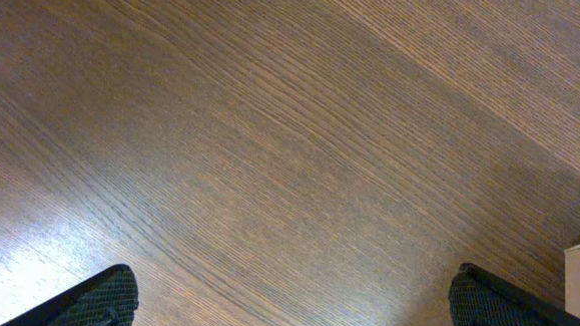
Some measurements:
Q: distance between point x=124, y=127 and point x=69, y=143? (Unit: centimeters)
Best guess: 5.7 cm.
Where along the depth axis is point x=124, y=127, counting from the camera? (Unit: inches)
I'd estimate 11.8 in.
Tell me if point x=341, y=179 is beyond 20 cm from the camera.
Yes.
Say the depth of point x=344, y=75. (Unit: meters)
Approximately 0.276 m.
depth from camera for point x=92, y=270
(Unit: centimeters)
Around 31.6 cm.
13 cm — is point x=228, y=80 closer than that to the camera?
No.
